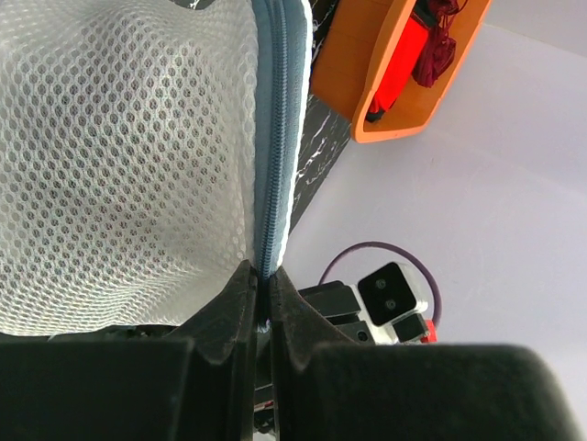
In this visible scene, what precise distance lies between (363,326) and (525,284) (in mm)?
585

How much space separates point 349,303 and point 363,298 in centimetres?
3.7

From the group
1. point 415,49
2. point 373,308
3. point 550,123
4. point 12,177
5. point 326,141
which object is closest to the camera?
point 12,177

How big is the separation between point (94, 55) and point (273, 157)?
0.283 feet

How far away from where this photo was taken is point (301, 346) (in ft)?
0.243

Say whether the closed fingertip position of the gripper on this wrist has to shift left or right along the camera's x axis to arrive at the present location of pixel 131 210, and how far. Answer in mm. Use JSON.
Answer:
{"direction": "left", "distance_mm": 52}

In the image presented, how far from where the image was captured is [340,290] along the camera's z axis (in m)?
0.297

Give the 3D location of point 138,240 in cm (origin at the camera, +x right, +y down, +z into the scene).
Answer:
(-6.4, 0.8, 15.8)

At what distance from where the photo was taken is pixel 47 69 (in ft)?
0.462

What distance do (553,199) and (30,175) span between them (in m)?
0.835

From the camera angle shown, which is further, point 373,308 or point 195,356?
point 373,308

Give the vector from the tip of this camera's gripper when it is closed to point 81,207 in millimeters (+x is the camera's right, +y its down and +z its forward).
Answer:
(-72, -24, 2)

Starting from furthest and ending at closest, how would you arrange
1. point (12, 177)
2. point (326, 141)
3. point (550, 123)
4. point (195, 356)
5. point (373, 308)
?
point (550, 123) > point (326, 141) > point (373, 308) > point (12, 177) > point (195, 356)

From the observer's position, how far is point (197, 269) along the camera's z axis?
163 millimetres

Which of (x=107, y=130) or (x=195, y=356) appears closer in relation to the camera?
(x=195, y=356)

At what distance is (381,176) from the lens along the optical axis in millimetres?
841

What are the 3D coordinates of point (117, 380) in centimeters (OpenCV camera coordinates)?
(-1.4, 1.3, 3.1)

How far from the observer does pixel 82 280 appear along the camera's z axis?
0.523 feet

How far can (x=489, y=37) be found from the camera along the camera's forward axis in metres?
0.830

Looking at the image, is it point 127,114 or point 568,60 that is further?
point 568,60

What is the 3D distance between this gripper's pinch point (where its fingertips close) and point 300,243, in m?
0.714

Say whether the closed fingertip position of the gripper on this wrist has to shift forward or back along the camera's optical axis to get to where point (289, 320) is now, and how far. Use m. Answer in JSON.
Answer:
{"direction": "back", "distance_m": 0.059}

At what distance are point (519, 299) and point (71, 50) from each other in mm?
799

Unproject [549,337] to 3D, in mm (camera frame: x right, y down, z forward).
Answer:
(448, 205, 714)

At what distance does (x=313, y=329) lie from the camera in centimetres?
8.5

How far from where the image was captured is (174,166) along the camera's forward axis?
15.0 centimetres

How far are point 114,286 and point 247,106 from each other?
0.096 metres
